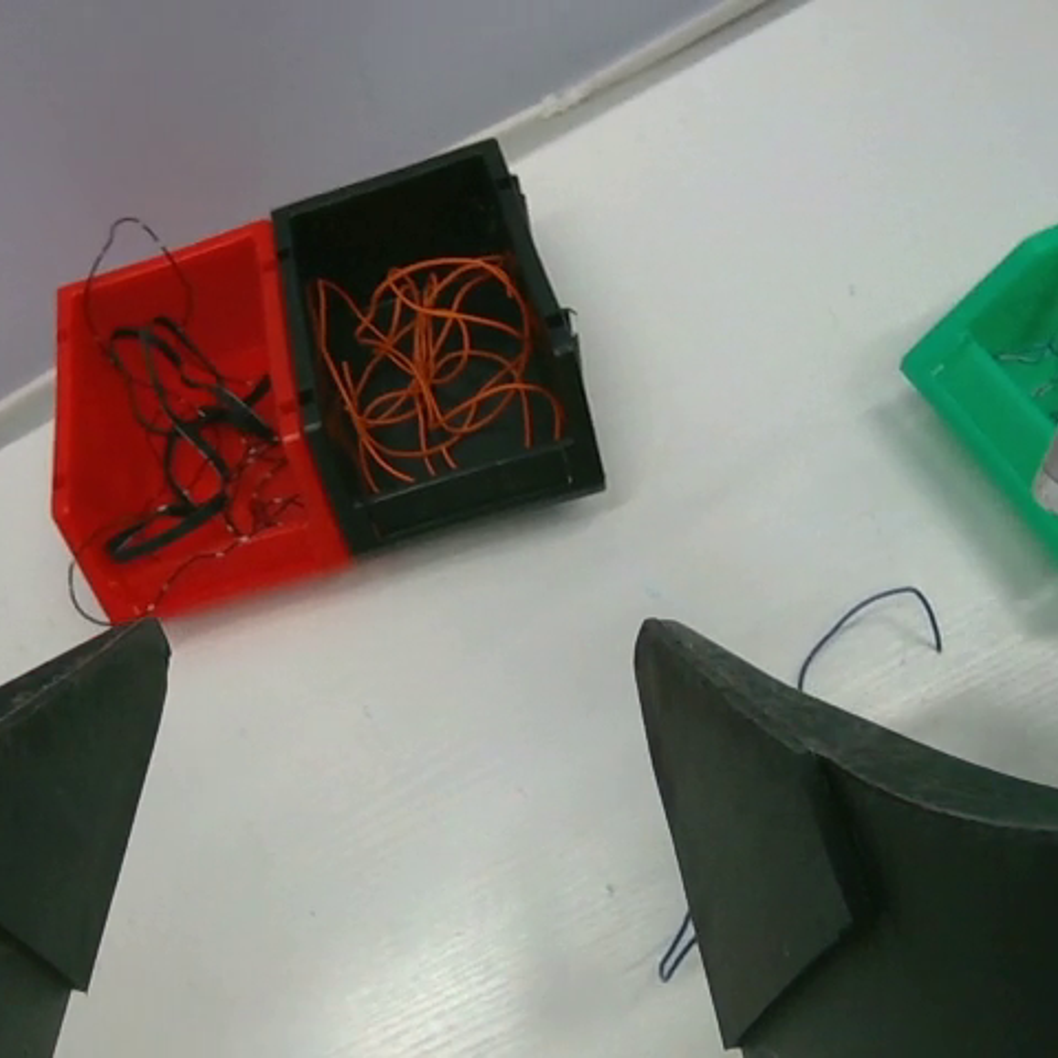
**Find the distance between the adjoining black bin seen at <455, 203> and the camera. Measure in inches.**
17.2

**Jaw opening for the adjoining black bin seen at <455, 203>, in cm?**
11.7

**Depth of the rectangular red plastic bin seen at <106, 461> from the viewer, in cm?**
42.0

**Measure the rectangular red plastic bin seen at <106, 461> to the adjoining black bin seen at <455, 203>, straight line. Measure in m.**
0.217

